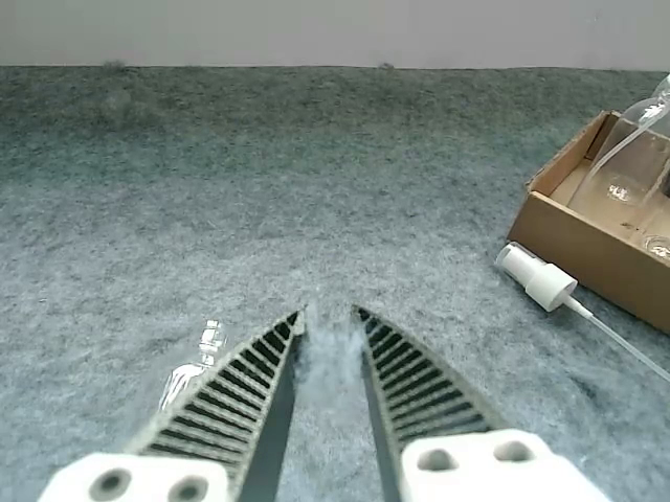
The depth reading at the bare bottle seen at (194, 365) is 22.7 cm.
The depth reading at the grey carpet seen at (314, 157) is 37.6 cm.
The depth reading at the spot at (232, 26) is 42.5 cm.
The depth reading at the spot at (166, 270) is 26.9 cm.
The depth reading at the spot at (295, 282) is 27.5 cm.
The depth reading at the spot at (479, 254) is 31.7 cm.
